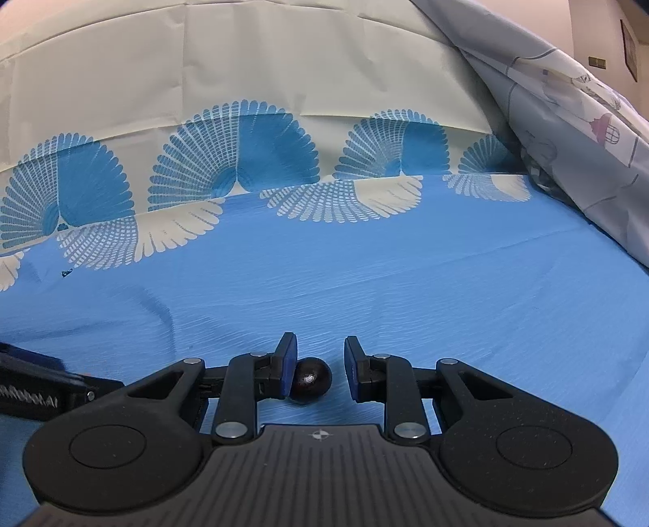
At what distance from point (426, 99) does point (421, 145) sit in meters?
0.094

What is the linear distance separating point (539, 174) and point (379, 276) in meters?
0.552

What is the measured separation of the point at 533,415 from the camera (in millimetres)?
52

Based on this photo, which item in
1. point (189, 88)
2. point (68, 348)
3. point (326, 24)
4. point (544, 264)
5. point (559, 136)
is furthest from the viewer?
point (559, 136)

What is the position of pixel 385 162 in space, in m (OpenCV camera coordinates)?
(0.114, -0.194, 0.514)

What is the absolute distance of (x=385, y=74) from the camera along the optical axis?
0.455 meters

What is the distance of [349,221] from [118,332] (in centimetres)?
27.8

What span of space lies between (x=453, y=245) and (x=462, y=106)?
401 millimetres

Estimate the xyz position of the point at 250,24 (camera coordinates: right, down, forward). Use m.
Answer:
(-0.112, -0.392, 0.354)

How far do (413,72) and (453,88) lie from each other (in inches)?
4.02

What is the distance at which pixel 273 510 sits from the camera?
0.036 meters

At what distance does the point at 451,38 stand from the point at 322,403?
2.328ft

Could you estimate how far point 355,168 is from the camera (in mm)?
492

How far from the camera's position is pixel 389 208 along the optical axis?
15.57 inches

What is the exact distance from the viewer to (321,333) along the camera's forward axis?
0.682 ft

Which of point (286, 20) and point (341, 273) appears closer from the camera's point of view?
point (341, 273)

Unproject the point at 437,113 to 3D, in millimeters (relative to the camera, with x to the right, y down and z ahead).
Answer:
(227, -309, 507)

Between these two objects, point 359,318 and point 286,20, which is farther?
point 286,20

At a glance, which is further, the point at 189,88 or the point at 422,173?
the point at 422,173

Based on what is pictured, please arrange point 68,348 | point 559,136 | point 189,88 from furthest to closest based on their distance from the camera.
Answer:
point 559,136 > point 189,88 > point 68,348

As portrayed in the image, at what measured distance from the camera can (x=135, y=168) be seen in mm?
369

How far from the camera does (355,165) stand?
0.490m

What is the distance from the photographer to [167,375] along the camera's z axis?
0.079 meters
